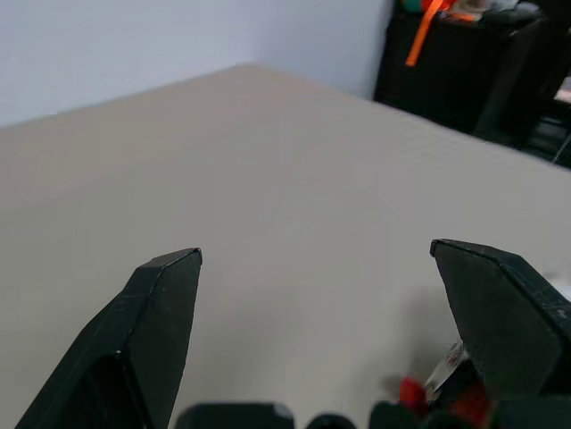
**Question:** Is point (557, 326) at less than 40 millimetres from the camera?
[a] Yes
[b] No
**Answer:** [b] No

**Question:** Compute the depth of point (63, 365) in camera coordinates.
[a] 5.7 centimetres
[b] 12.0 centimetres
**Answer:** [a] 5.7 centimetres

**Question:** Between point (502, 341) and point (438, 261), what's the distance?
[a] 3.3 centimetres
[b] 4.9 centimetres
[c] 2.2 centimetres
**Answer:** [a] 3.3 centimetres

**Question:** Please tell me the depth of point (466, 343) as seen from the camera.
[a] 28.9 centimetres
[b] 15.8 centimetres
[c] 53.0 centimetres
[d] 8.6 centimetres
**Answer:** [d] 8.6 centimetres

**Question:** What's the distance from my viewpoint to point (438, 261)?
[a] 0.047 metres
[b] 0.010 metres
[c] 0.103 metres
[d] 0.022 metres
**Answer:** [c] 0.103 metres

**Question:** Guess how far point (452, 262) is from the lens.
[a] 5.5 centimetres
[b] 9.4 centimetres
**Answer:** [b] 9.4 centimetres

